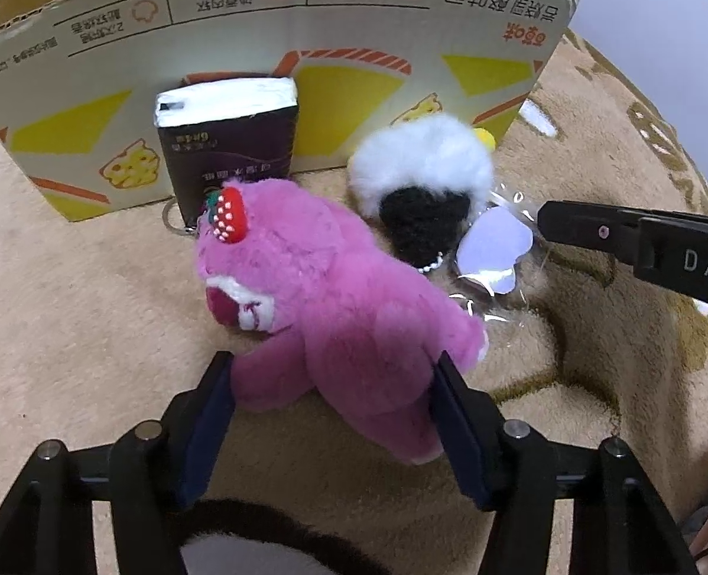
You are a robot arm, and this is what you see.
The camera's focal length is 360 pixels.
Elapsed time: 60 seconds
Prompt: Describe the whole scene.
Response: A pink plush toy lies on a tan fuzzy blanket between the two dark jaws of a gripper. Behind it are a dark tissue pack, a fluffy black and white item and a lilac shape in clear plastic. A printed box with yellow patterns stands at the back, and a black device pokes in from the right.

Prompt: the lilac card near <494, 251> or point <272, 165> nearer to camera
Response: point <272, 165>

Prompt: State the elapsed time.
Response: 60 seconds

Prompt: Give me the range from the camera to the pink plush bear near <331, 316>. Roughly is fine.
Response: around 103 mm

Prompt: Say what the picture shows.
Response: The picture shows a gripper reaching around a pink plush toy on a tan blanket, with a few small items and a printed box behind it.

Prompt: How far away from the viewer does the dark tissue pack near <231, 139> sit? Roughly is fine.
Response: around 104 mm

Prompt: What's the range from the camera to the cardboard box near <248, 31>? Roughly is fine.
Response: around 87 mm

